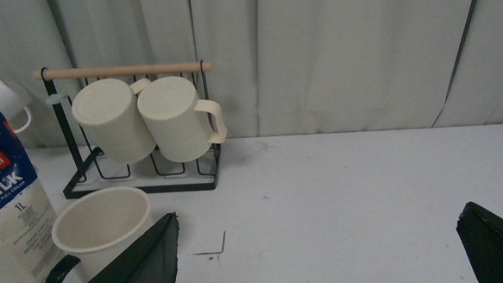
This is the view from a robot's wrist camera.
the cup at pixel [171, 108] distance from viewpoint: 42 centimeters
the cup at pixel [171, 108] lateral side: left
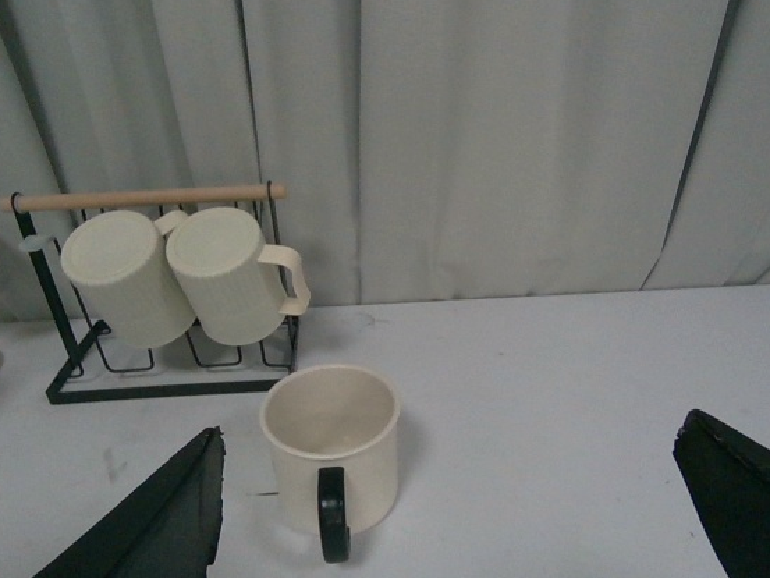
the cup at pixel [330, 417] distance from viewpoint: 43 centimeters
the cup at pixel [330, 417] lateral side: left
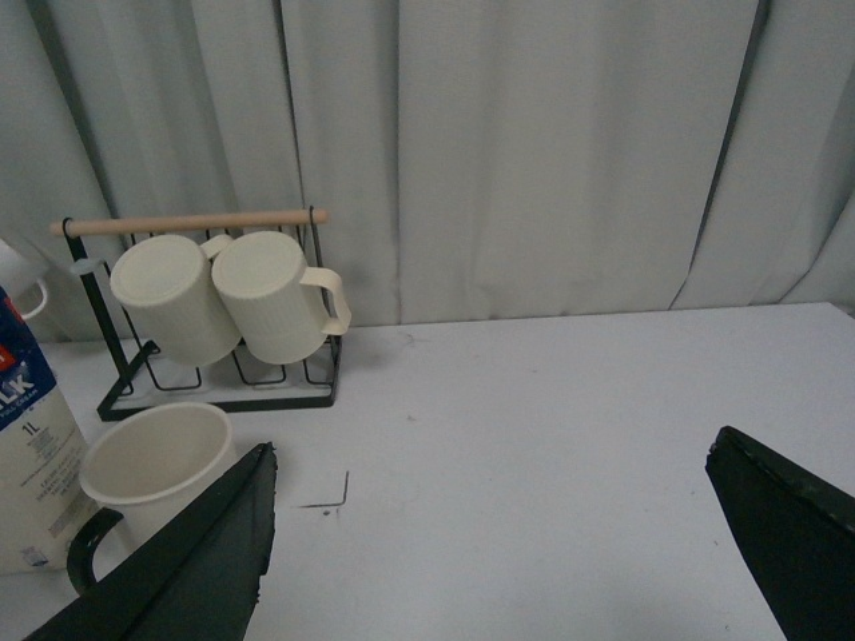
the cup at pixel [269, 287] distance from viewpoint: 41 centimeters
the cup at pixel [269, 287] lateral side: left
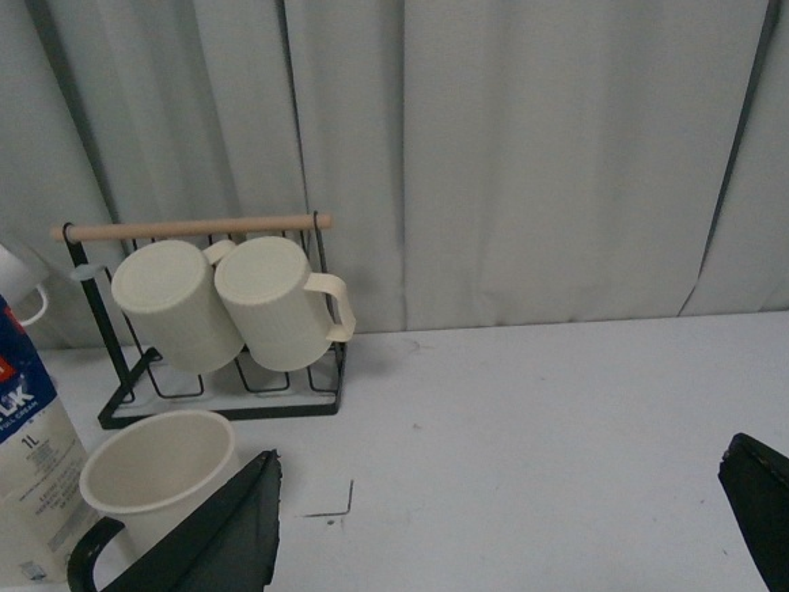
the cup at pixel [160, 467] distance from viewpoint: 39 centimeters
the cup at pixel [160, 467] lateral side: left
